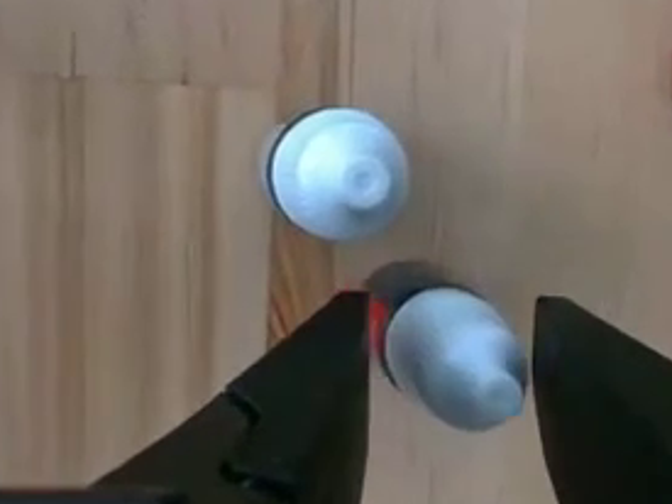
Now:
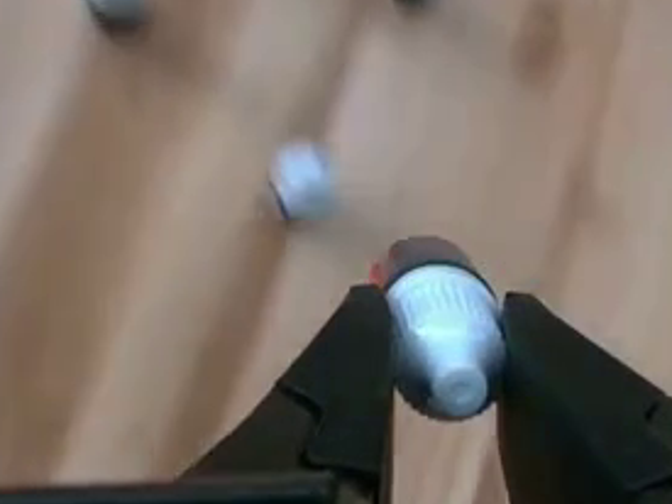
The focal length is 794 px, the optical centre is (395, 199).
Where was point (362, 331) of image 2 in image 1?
on the gripper
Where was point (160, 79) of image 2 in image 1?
out of view
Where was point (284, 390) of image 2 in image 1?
on the gripper
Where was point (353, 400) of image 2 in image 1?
on the gripper
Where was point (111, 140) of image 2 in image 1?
out of view
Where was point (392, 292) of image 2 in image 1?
on the gripper
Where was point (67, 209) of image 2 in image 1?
out of view
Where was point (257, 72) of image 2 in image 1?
out of view
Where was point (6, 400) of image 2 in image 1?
out of view
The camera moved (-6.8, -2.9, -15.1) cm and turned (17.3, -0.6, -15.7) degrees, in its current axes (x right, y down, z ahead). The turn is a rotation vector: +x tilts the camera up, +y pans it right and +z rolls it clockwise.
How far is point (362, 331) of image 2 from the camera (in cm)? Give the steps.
Match in image 1: it moves with the camera, so can't triangulate
Depth ~ 9.0 cm
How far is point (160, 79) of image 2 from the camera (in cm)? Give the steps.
Match in image 1: out of view, so can't triangulate
Depth ~ 27.5 cm
